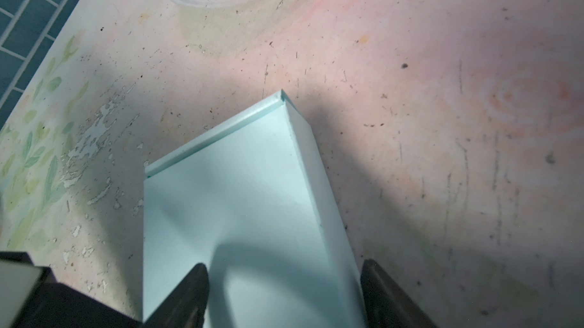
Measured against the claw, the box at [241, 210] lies left.
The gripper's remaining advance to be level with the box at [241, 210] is 1.5 cm.
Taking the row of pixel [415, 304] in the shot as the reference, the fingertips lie above it.
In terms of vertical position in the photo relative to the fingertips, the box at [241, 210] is further up.
